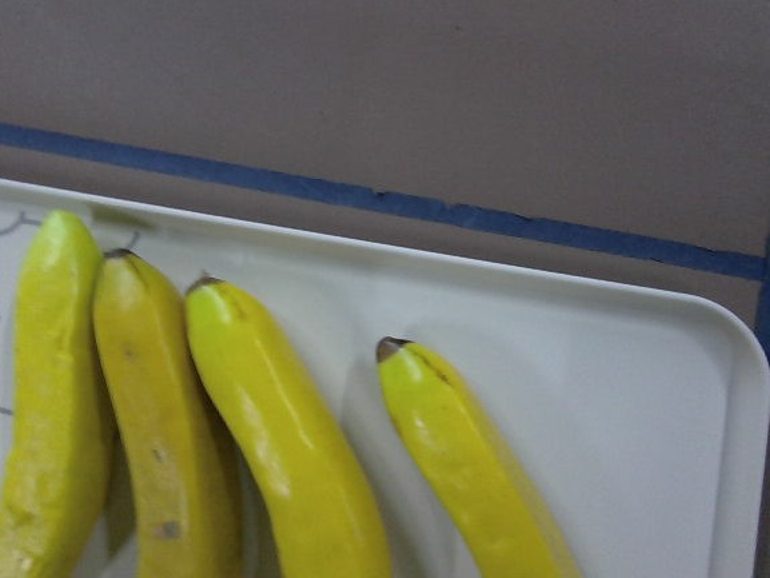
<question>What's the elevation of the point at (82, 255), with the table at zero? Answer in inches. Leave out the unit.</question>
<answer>1.3</answer>
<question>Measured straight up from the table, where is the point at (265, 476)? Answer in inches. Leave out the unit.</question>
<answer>1.6</answer>
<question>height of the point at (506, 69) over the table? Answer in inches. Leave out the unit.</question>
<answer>0.0</answer>
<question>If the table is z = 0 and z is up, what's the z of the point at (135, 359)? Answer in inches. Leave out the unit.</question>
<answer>1.5</answer>
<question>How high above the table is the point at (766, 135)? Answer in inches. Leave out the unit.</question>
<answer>0.0</answer>
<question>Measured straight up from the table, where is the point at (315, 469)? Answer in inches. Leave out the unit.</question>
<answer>1.6</answer>
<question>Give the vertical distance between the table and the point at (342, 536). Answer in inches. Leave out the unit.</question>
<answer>1.6</answer>
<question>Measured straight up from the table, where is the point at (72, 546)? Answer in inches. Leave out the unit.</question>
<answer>1.0</answer>
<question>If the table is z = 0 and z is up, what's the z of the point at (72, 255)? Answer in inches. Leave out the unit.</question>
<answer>1.3</answer>
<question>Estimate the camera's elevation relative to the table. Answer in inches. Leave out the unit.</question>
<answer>10.4</answer>
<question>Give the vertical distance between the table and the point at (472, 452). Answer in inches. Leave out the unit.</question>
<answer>1.6</answer>
